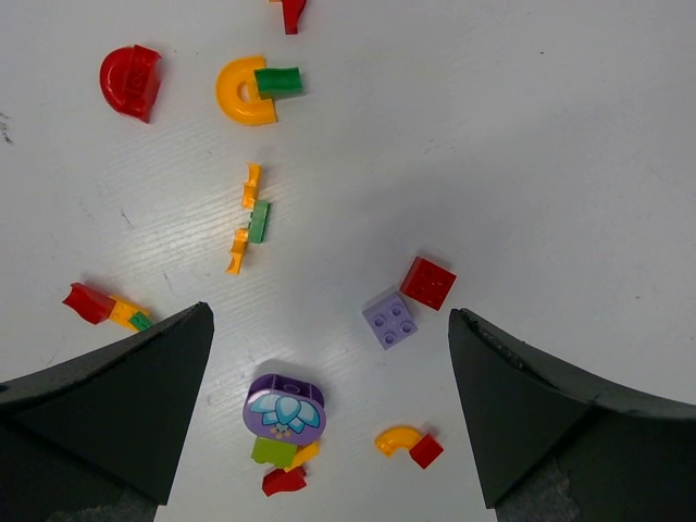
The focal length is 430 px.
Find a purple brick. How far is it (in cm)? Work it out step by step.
Location: (389, 320)
Endpoints: (379, 302), (402, 339)
Size in the image = sqrt((402 - 379)**2 + (339 - 302)**2) = 44 px
Real size ~ 3.4 cm
Depth = focal length * real size / size in the image = 430 * 3.4 / 44 = 33.2 cm
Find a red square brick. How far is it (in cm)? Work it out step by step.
Location: (429, 283)
Endpoints: (408, 273), (447, 293)
Size in the image = sqrt((447 - 408)**2 + (293 - 273)**2) = 44 px
Real size ~ 3.4 cm
Depth = focal length * real size / size in the image = 430 * 3.4 / 44 = 33.2 cm
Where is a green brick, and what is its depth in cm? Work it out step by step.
Location: (269, 451)
Endpoints: (253, 449), (293, 457)
Size in the image = sqrt((293 - 253)**2 + (457 - 449)**2) = 41 px
Real size ~ 3.1 cm
Depth = focal length * real size / size in the image = 430 * 3.1 / 41 = 32.5 cm
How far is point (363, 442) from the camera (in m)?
0.36
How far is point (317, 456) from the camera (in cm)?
35.8
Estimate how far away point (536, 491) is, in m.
0.08
